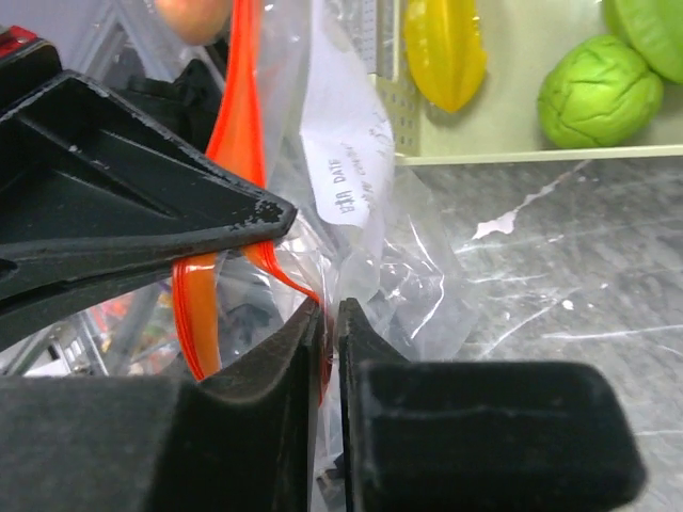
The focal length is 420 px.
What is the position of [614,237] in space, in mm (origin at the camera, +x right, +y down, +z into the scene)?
(194, -11, 304)

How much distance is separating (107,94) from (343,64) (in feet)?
0.29

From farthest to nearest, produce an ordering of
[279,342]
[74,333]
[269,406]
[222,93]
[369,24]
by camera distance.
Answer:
[74,333]
[222,93]
[369,24]
[279,342]
[269,406]

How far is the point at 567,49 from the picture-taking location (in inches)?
11.88

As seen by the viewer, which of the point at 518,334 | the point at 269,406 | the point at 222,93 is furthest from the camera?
the point at 222,93

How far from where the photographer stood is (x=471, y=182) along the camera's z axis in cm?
35.1

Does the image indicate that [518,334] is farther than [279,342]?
Yes

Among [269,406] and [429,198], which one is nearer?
[269,406]

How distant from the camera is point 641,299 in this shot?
0.30 meters

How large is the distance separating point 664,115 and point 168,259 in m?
0.32

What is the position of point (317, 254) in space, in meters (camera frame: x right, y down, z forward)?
(-0.012, 0.001, 0.155)

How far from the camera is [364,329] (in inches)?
4.45

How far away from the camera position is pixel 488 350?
1.176 feet

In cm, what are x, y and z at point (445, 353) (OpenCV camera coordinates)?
(8.4, 8.8, 36.9)

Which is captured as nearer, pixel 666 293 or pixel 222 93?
pixel 666 293

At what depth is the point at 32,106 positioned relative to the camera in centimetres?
11.5

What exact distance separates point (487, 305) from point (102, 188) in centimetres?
30.6

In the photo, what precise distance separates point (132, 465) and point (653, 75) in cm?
31.3

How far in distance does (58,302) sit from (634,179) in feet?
1.12

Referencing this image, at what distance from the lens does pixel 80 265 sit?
110 millimetres

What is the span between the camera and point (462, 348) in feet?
1.21

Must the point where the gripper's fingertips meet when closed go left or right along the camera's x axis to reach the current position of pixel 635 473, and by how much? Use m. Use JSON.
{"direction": "right", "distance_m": 0.023}

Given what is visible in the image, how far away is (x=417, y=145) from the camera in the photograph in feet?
1.18

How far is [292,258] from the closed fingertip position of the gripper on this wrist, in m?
0.02

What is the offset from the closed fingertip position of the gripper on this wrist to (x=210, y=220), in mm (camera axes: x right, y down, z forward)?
(-40, -27, -20)

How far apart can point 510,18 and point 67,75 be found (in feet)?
1.02

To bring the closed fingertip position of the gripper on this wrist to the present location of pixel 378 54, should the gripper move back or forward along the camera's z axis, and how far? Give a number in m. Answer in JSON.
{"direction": "forward", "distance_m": 0.144}
